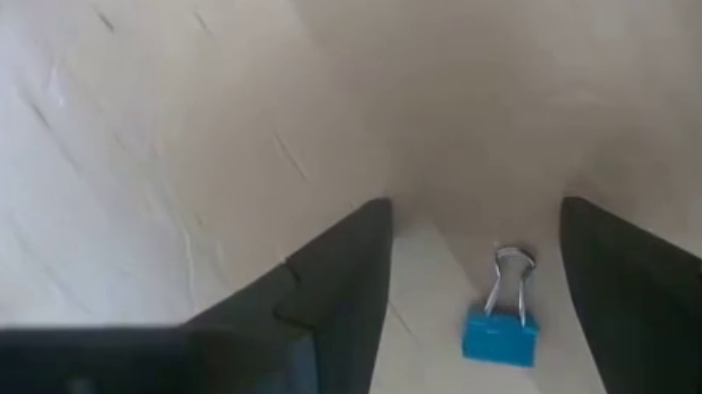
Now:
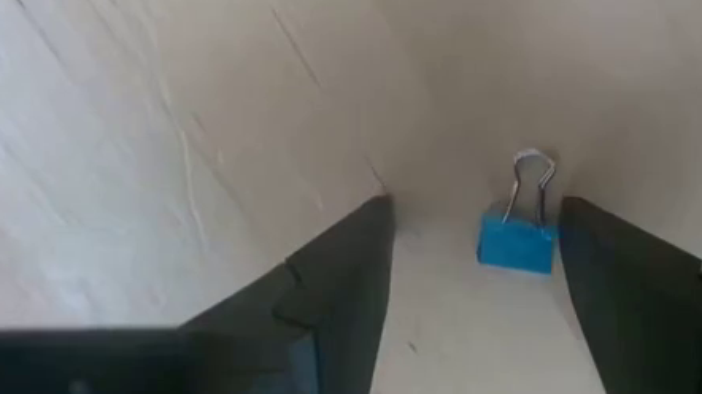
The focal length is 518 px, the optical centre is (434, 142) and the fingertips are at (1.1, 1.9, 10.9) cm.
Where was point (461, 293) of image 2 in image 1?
[446, 384]
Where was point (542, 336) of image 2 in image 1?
out of view
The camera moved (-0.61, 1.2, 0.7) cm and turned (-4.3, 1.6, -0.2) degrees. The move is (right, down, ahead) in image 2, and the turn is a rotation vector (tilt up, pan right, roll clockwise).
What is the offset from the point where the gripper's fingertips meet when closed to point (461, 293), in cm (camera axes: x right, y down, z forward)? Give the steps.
Same point in image 1: (446, 384)
Lens distortion: small
Corrected for the turn = (446, 384) rotated by (4.3, -1.6, 0.2) degrees = (431, 338)
Shift in y = 338 - 293 = 45 px
Pixels from centre = 338 - 142 = 196 px
Depth = (focal length * move down - pixels from centre * move ahead) / shift = (518 * 1.2 - 196 * 0.7) / 45 = (621.6 - 137.2) / 45 = 484.4 / 45 = 10.8 cm
Right of the camera = (x - centre x) * depth / focal length = (461 - 434) * 10.8 / 518 = 0.6 cm
Down from the camera = (y - centre y) * depth / focal length = (293 - 142) * 10.8 / 518 = 3.1 cm
Offset = (right, down, depth) - fingertips = (0.6, 3.1, 10.8) - (1.1, 1.9, 10.9) = (-0.5, 1.2, -0.1) cm
Between the fingers? maybe
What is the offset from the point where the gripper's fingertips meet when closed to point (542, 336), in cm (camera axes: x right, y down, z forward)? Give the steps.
Same point in image 1: out of view, so can't triangulate
Estimated depth ~ 11.0 cm
Right of the camera = (x - centre x) * depth / focal length = (542 - 434) * 11.0 / 518 = 2.3 cm
Down from the camera = (y - centre y) * depth / focal length = (336 - 142) * 11.0 / 518 = 4.1 cm
Offset = (right, down, depth) - fingertips = (2.3, 4.1, 11.0) - (1.1, 1.9, 10.9) = (1.2, 2.2, 0.1) cm
Between the fingers? no
